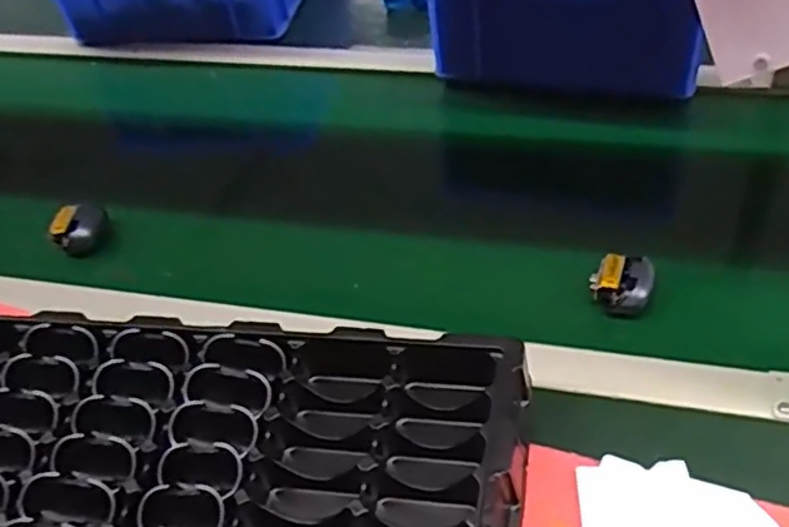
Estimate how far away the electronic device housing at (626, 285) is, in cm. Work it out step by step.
Edge pixels: (588, 285), (655, 285)
True size ≈ 5.2 cm
Apparent size = 655 - 588 = 67 px
Focal length ≈ 740 px
Distance from the camera = focal length · true size / apparent size = 740 · 5.2 / 67 = 57.4 cm
